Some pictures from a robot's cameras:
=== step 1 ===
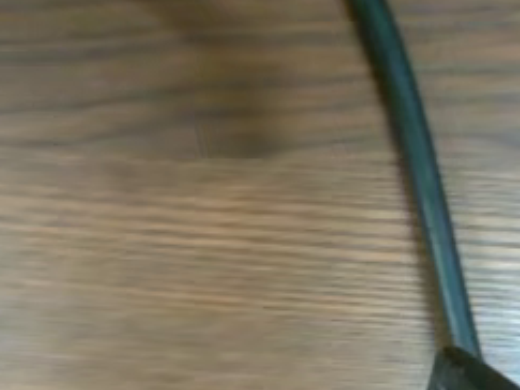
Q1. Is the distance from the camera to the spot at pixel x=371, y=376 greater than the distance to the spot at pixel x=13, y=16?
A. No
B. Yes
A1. B.

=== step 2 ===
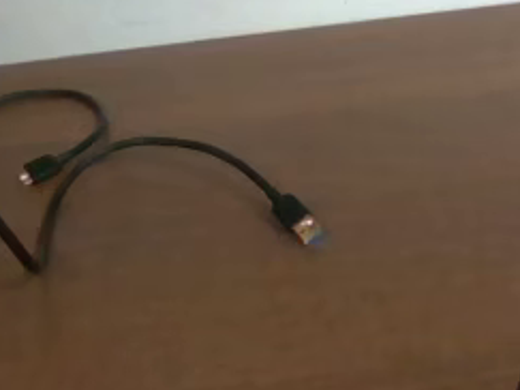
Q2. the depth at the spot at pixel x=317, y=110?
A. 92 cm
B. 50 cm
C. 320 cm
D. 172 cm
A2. B.

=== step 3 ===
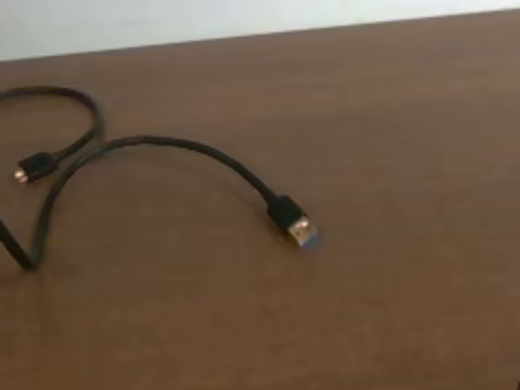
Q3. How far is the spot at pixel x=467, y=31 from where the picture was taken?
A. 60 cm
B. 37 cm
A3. A.

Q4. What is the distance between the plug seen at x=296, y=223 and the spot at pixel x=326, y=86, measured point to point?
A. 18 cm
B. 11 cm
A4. A.

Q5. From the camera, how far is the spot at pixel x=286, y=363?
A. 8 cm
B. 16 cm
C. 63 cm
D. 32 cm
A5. D.

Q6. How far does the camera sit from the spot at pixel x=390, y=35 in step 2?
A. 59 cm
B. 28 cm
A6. A.

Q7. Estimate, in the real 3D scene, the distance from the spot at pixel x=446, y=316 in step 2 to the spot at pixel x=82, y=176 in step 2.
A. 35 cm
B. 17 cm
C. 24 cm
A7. C.

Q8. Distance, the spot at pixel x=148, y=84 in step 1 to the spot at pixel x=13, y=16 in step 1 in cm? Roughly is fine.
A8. 3 cm

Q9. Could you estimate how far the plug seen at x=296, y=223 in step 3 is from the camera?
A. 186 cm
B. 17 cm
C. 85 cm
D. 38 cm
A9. D.

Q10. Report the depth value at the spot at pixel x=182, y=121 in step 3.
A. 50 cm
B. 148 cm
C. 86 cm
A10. A.

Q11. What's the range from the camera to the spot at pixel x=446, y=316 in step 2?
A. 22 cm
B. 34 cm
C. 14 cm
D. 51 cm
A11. B.

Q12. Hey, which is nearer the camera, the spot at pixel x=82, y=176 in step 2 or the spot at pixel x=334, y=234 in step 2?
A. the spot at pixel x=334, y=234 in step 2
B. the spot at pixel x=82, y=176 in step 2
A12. A.

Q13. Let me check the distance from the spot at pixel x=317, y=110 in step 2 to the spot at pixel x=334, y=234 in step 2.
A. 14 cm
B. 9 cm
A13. A.

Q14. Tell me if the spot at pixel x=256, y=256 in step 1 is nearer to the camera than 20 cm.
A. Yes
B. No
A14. A.

